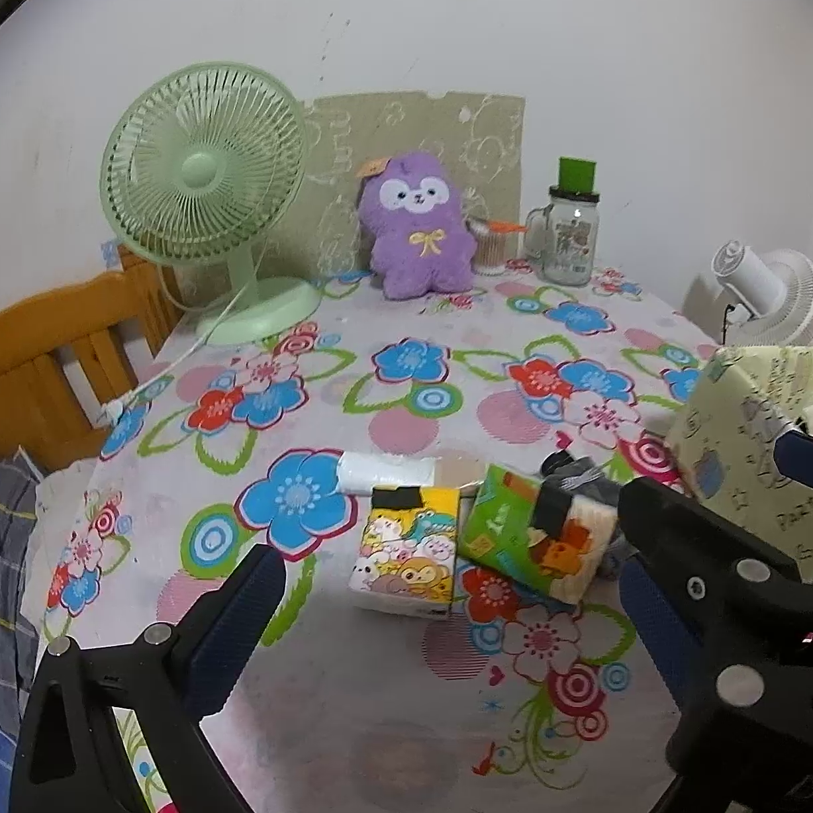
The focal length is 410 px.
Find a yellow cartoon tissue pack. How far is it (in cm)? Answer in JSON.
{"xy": [406, 553], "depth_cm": 20.0}
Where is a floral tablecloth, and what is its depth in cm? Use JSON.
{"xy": [420, 731], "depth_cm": 15.1}
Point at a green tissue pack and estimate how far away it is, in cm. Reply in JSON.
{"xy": [532, 533], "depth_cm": 19.5}
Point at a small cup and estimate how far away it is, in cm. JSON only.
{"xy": [492, 248], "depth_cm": 54.0}
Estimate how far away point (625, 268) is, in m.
0.706
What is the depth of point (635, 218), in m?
0.638
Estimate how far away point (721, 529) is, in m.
0.069
